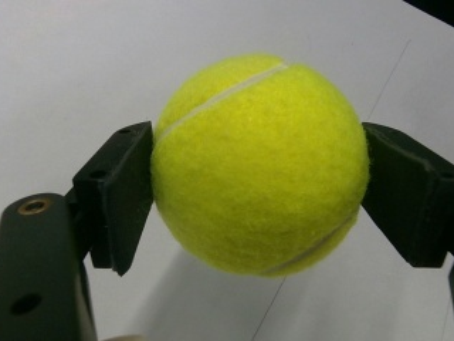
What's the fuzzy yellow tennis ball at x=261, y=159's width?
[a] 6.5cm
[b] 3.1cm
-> a
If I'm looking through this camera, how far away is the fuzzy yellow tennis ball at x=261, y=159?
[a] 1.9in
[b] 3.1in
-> b
